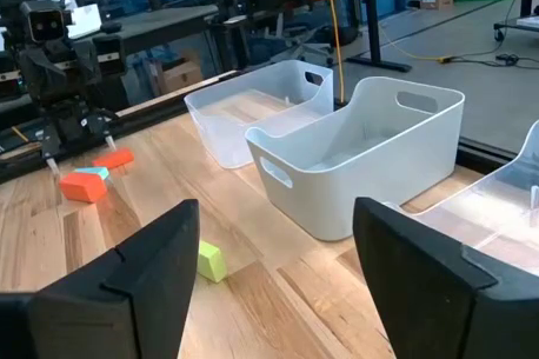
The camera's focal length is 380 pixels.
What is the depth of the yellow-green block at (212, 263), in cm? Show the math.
Real size ~ 3.1 cm
Edge pixels: (212, 245), (212, 280)
Size in pixels = 280 - 245 = 35 px
Distance = focal length * real size / size in pixels = 380 * 3.1 / 35 = 33.7 cm
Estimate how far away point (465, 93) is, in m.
2.629
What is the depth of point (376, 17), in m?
3.474
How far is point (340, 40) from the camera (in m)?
4.358
